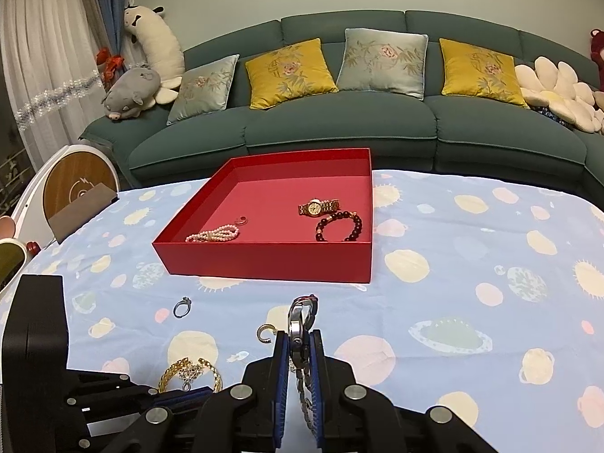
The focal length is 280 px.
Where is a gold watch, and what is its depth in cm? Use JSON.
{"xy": [314, 208], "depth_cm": 35.6}
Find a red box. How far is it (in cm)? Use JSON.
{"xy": [261, 188], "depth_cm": 44.5}
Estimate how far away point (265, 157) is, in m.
0.44
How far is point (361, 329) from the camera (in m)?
0.22
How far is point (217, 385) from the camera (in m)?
0.20
